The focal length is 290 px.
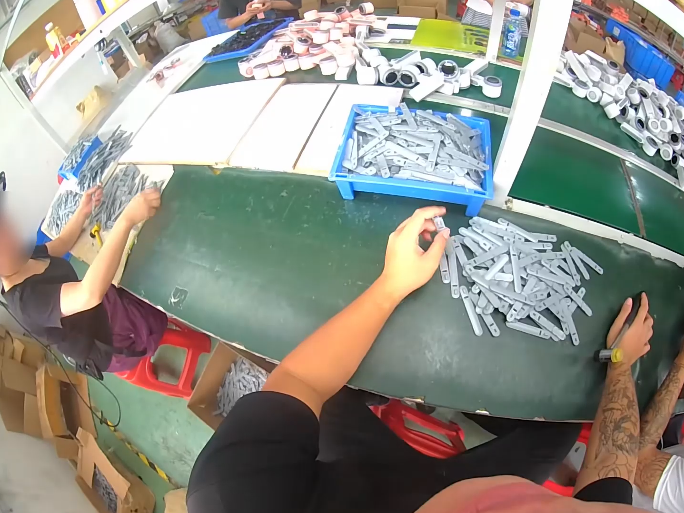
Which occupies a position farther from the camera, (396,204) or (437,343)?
(396,204)

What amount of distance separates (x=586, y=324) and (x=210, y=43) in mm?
1953

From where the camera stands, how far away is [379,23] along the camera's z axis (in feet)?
3.040

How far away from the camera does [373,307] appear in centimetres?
42.8

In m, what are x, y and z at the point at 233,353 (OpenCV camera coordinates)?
(-0.478, 0.419, 1.162)

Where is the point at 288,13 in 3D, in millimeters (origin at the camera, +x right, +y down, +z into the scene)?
(-352, -1463, 1285)

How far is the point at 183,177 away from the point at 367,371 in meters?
0.727

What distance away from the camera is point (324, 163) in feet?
2.144

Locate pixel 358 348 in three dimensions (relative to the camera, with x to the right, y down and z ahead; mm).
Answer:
(24, 141, 432)

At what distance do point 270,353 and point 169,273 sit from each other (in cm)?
34.6

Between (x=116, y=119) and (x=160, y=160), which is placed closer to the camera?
(x=160, y=160)

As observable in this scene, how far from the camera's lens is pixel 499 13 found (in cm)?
60.4

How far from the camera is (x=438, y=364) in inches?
17.67

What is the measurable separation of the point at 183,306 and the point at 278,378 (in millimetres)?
331

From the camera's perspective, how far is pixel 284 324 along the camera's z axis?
0.527 m

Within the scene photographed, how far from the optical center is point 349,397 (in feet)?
1.894

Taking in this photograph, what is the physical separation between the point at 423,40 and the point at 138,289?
133.0cm

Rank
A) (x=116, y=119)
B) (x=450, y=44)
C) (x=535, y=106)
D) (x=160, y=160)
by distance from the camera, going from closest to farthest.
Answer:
(x=535, y=106), (x=160, y=160), (x=450, y=44), (x=116, y=119)

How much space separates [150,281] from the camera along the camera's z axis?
631 millimetres

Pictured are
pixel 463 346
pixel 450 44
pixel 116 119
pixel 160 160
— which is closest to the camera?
pixel 463 346

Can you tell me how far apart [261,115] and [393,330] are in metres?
0.707

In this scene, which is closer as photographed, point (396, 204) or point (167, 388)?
point (396, 204)

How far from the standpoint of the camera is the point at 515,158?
16.18 inches
